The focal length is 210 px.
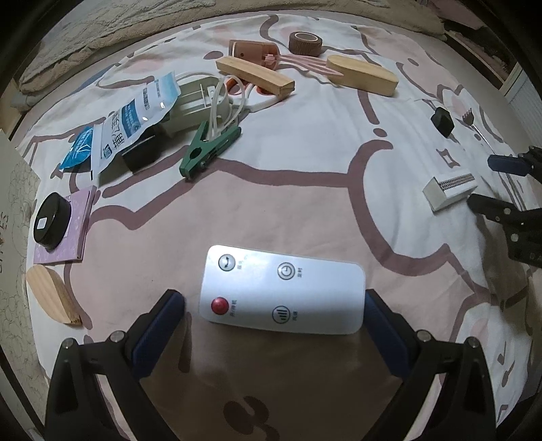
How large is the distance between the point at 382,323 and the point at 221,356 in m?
0.080

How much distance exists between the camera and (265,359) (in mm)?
92

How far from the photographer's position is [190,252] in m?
0.111

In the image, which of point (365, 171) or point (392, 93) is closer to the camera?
point (365, 171)

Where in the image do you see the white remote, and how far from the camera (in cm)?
[283, 294], 9.6 cm

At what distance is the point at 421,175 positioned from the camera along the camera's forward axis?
0.130 meters

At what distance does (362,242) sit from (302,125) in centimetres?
9.6

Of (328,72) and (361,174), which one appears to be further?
(328,72)

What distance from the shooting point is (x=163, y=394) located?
0.082 metres

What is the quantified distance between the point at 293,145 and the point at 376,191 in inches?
2.54

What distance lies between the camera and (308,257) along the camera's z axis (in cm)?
10.9

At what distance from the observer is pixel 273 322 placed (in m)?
0.093

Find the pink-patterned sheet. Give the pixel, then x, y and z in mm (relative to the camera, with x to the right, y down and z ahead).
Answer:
(305,190), at (22, -25, 123)

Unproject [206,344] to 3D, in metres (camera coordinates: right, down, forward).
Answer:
(-0.033, 0.058, 0.094)

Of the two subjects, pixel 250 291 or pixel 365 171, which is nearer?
pixel 250 291

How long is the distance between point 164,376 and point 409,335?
124mm

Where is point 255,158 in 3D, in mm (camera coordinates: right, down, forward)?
(-9, -48, 131)

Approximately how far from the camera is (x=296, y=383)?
3.41 inches

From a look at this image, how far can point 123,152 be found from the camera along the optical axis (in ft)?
0.380
